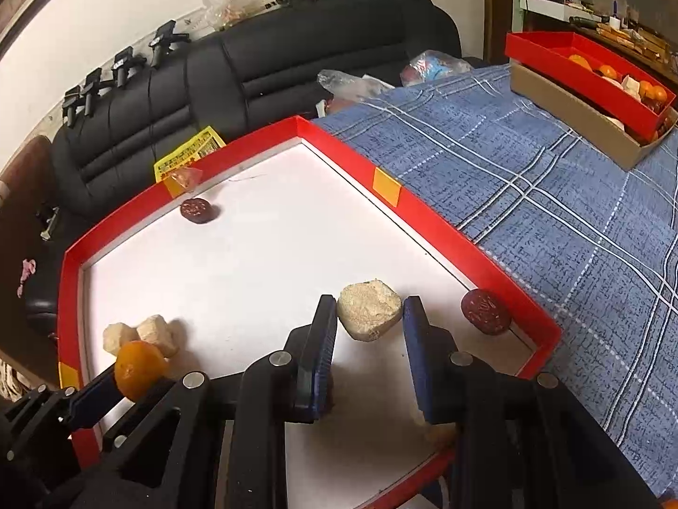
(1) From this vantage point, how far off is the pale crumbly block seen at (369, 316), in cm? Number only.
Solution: 11.4
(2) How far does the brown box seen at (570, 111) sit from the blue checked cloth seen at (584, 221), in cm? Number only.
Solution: 17.0
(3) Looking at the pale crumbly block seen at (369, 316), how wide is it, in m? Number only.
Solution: 0.026
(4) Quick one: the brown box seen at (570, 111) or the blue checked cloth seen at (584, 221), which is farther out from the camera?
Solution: brown box
